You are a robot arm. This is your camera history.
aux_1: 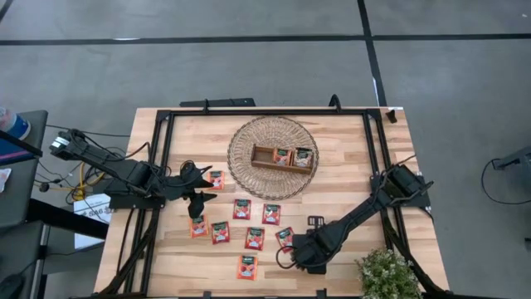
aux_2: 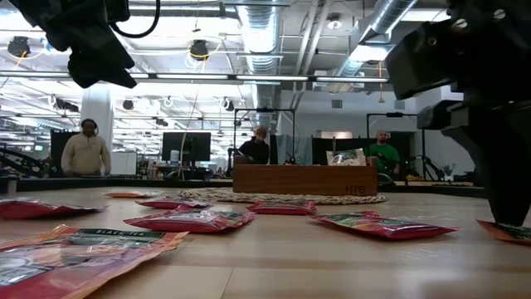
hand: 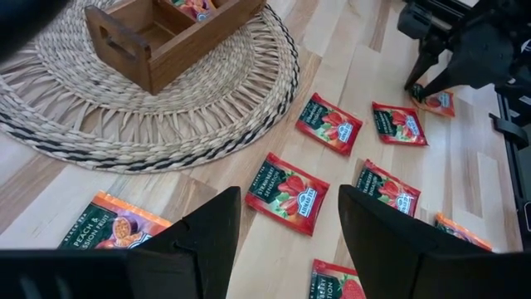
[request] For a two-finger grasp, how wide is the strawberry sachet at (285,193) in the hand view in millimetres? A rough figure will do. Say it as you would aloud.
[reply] seventy-five millimetres
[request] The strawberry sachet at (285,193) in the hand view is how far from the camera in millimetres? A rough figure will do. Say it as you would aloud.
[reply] two hundred seventy-nine millimetres
